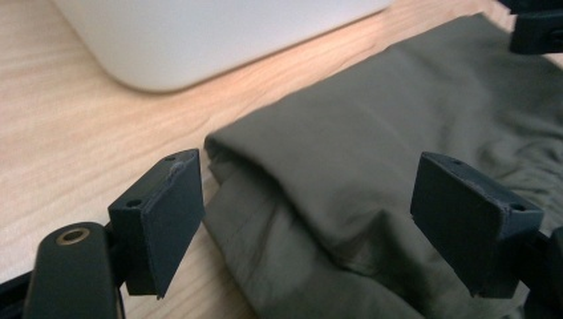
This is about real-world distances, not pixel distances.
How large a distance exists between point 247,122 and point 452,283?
112 mm

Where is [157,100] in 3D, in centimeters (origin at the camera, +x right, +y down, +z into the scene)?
(-7.0, -3.3, 16.1)

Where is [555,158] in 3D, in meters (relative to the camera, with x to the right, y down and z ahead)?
(0.178, -0.001, 0.186)

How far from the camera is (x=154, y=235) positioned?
66 mm

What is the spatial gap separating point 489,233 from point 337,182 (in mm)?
75

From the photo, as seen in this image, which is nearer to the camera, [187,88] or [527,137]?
[187,88]

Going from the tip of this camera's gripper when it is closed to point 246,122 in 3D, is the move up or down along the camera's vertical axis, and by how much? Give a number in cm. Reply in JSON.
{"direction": "up", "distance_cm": 2.6}

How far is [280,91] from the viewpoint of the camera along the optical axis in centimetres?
18.6

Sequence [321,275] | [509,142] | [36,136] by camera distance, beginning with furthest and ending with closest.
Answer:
[509,142], [36,136], [321,275]

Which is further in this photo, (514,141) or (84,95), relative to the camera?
(514,141)

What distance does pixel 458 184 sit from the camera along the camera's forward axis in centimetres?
7.7

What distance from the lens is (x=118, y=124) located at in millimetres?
148

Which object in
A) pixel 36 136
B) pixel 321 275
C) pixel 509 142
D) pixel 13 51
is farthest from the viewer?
pixel 509 142

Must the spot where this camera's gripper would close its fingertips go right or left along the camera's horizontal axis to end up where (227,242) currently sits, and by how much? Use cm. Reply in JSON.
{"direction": "left", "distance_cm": 3.0}

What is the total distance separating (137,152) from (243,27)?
0.085m

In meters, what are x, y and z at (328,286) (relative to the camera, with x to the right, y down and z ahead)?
(0.017, 0.046, 0.104)

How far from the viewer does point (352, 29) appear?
0.240m

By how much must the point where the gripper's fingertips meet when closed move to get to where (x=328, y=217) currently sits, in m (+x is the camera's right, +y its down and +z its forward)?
(0.010, 0.017, 0.009)

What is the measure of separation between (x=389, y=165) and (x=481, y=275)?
3.75 inches

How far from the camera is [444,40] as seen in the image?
0.227 m

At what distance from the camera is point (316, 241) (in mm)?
118

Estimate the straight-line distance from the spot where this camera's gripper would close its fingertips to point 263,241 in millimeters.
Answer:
29

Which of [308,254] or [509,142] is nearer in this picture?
[308,254]

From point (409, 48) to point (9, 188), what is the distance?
253 millimetres

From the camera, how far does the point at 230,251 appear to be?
109 millimetres

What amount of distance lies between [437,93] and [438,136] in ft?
0.122

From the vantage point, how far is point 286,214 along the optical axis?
0.405ft
